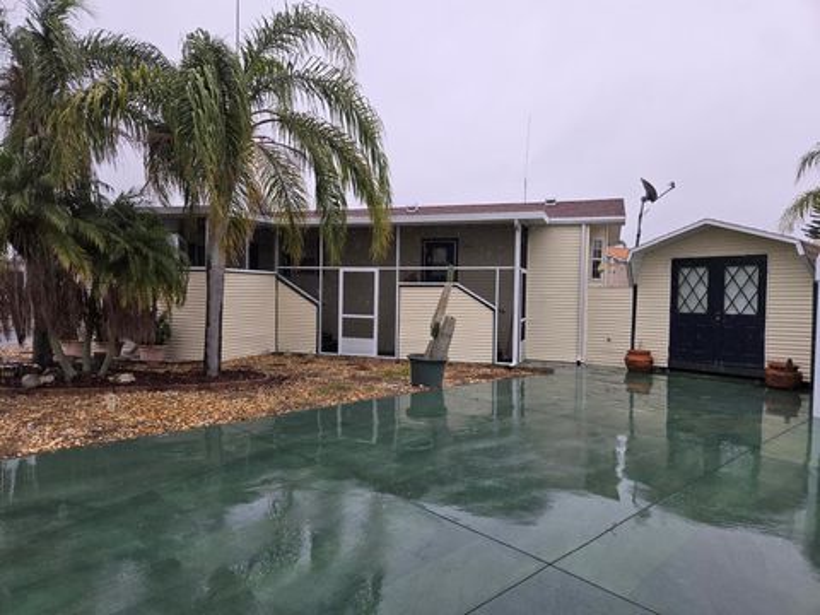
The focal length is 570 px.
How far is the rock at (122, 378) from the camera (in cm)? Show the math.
Edge pixels: (108, 378), (136, 378)
True size ≈ 40.0 cm
Size in pixels = 136 - 108 = 28 px
Distance from the camera = focal length · true size / size in pixels = 570 · 40.0 / 28 = 814.3 cm
